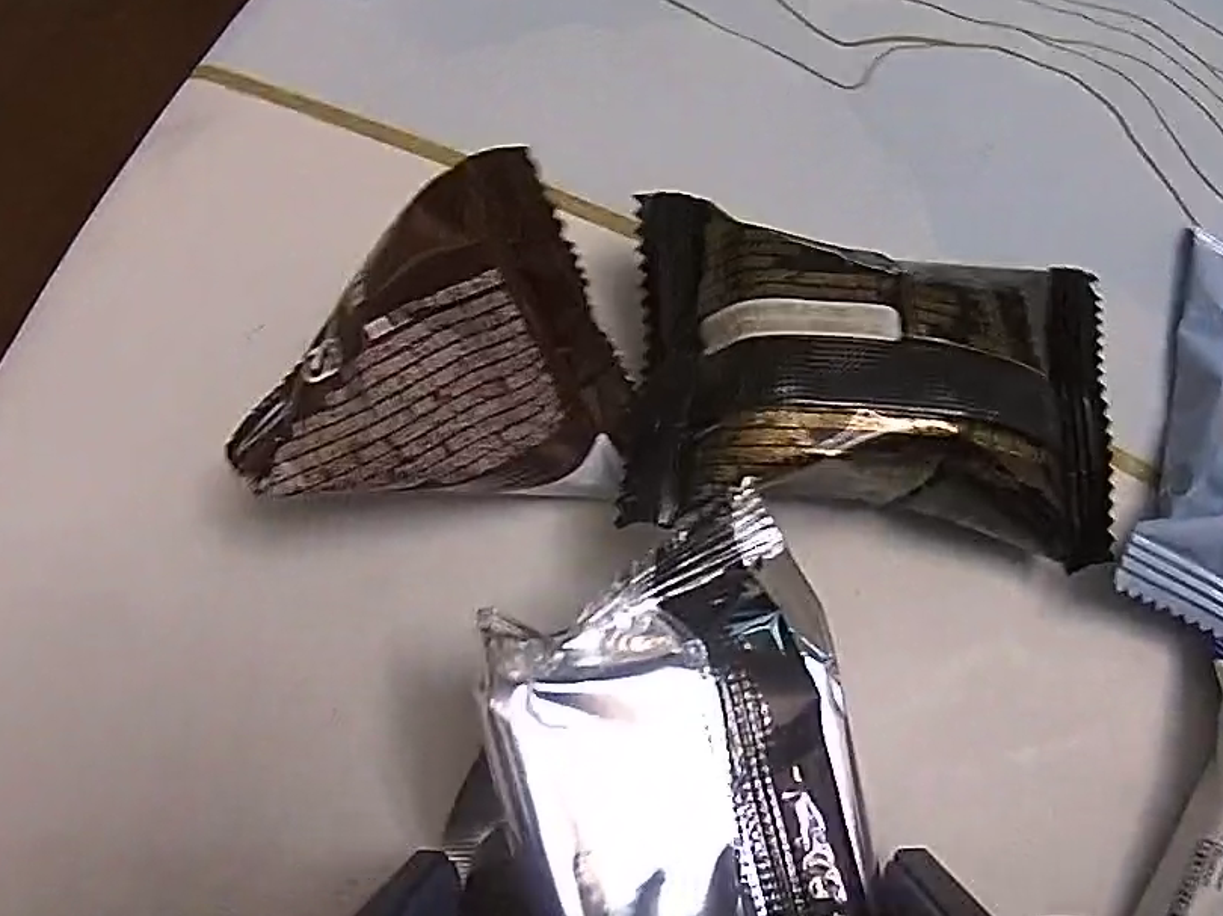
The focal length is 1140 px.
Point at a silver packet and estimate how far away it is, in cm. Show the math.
Location: (671, 747)
Edges: (534, 913), (866, 839)
Span in the image = √((866 − 534)² + (913 − 839)²) = 340 px
Real span ≈ 4.1 cm
Distance from the camera = focal length × real span ÷ span in the image = 1140 × 4.1 ÷ 340 = 13.7 cm
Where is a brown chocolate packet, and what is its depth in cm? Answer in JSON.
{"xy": [461, 359], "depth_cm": 15.4}
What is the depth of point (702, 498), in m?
0.156
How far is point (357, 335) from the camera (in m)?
0.152
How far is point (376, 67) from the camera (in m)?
0.204
